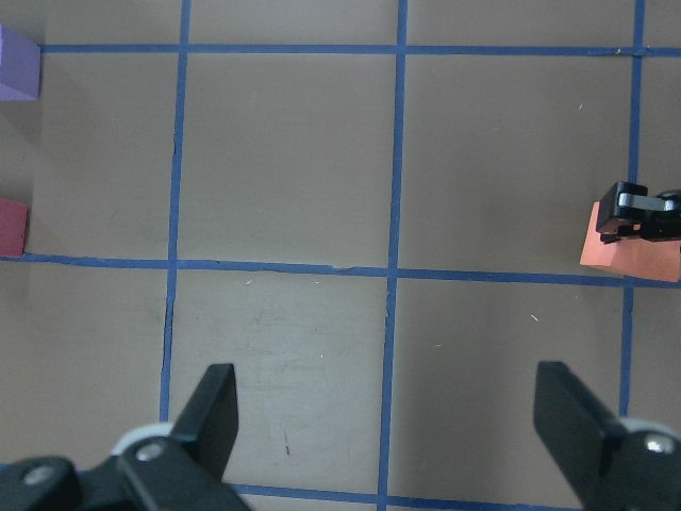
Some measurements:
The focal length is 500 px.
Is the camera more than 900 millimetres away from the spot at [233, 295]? No
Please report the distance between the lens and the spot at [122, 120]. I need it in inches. 21.8 inches
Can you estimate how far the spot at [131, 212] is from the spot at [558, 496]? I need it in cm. 54.4 centimetres
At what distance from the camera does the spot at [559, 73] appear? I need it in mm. 518 millimetres
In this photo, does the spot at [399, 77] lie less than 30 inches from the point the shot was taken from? Yes
